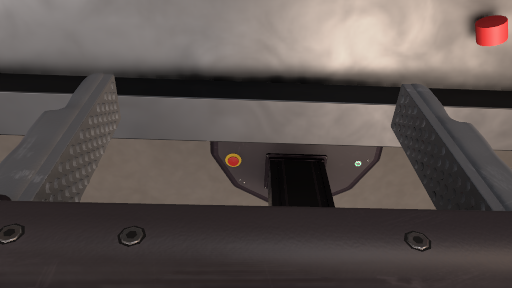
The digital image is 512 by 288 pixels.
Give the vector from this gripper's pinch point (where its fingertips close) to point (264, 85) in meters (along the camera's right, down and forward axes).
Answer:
(0.008, -0.042, 0.247)

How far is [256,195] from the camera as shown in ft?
4.24

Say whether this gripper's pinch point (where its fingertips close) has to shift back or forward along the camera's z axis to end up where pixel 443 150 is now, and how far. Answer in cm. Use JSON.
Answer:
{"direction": "back", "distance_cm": 3.9}

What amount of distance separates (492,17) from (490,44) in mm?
27

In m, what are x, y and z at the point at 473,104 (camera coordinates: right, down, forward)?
(0.210, -0.038, 0.393)

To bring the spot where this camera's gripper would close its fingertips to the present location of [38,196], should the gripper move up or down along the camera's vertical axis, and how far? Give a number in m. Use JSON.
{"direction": "down", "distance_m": 0.030}

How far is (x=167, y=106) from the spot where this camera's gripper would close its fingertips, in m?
0.24

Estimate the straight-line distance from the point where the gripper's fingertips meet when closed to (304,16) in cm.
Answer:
24.5

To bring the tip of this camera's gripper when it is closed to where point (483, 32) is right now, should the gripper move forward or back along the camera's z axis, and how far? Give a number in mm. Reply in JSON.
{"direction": "forward", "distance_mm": 206}

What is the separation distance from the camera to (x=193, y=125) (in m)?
0.40

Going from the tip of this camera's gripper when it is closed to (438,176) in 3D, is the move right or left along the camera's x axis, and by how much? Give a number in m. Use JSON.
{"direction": "right", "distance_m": 0.055}

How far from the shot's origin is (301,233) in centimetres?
7.3

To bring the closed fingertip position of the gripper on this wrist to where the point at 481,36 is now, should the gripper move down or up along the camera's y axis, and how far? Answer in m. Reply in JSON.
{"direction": "up", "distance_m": 0.081}

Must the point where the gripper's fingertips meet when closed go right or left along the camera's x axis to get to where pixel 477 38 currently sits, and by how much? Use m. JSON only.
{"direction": "right", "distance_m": 0.205}

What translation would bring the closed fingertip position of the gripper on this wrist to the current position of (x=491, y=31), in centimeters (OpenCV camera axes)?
(20.9, -8.3, 20.1)

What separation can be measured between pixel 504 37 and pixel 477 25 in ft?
0.08

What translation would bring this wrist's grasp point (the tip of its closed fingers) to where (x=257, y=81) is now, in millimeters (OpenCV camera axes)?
(1, -47, 255)

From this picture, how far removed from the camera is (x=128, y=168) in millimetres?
1556

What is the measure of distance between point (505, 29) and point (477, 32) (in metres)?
0.02

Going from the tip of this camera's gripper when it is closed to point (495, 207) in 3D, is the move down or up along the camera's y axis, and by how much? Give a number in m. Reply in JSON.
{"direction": "down", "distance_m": 0.033}
